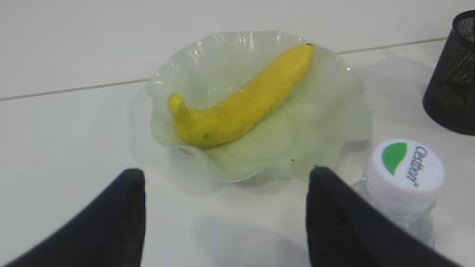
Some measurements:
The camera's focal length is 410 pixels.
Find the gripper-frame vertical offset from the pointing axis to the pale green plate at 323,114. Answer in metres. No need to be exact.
0.11 metres down
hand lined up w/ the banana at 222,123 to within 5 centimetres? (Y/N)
N
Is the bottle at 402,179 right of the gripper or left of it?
right
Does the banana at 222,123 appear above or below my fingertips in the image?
above
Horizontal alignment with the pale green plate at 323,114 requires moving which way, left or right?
right
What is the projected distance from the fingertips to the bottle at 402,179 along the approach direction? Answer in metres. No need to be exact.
0.05 metres
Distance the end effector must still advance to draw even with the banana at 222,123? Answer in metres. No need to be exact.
0.26 metres
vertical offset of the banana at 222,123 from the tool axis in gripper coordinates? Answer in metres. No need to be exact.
0.10 metres down
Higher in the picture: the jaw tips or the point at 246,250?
the jaw tips
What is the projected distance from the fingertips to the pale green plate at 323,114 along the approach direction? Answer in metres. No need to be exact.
0.30 metres
